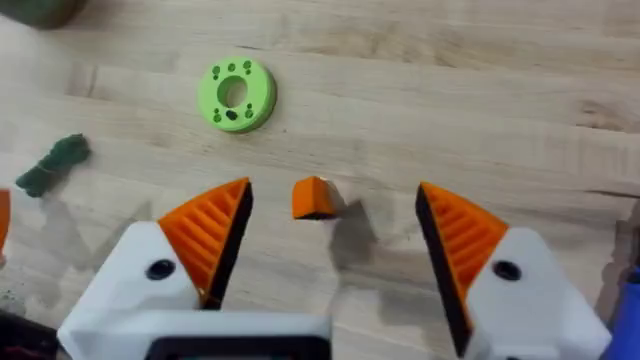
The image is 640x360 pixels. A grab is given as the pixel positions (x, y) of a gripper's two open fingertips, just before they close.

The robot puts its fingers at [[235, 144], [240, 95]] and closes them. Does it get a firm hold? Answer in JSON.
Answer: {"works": true}

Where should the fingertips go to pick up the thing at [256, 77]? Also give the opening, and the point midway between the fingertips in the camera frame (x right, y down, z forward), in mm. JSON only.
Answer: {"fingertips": [[212, 134], [237, 99]], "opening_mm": 50, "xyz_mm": [-115, -66, 422]}

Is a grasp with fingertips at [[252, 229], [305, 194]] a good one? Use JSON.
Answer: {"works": false, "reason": "finger_hits_object"}

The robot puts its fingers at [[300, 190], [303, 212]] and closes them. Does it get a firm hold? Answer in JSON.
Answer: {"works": false, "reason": "too_narrow"}

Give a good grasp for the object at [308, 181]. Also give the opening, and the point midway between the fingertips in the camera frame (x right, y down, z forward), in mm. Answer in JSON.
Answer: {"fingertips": [[287, 206], [331, 190]], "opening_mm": 43, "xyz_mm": [-14, 22, 331]}

